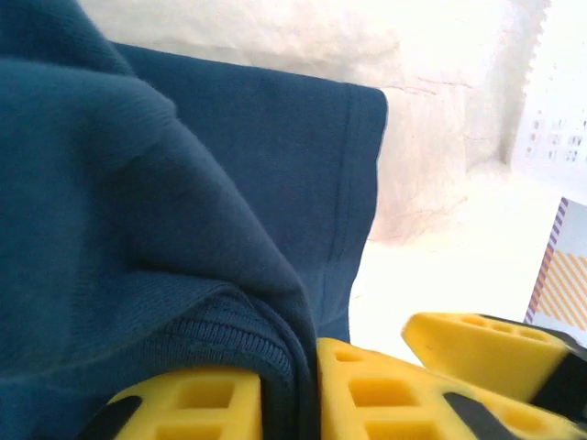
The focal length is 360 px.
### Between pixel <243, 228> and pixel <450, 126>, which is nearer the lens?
Looks like pixel <243, 228>.

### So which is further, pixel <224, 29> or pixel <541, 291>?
Pixel <541, 291> is deeper.

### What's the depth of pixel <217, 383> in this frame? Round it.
Depth: 7 cm.

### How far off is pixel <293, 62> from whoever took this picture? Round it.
16 cm from the camera.

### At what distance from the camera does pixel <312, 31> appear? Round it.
It's roughly 16 cm from the lens.

